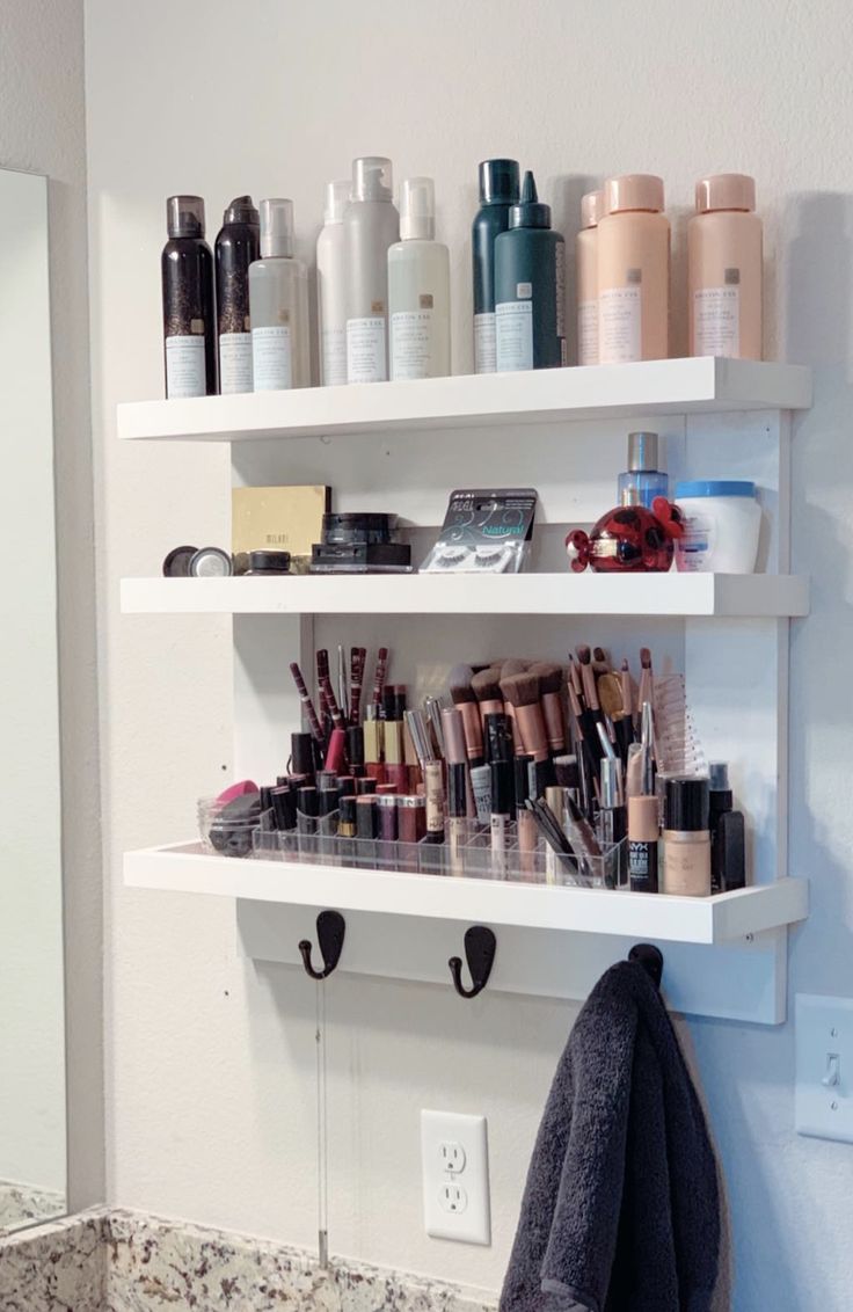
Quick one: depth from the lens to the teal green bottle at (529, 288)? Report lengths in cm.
211.8 centimeters
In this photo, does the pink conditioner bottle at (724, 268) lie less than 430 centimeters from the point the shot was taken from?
yes
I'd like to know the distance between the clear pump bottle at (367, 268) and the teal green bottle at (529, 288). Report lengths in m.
0.174 meters
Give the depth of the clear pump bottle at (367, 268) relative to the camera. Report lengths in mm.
2219 millimeters
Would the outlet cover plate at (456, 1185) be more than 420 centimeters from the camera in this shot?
no
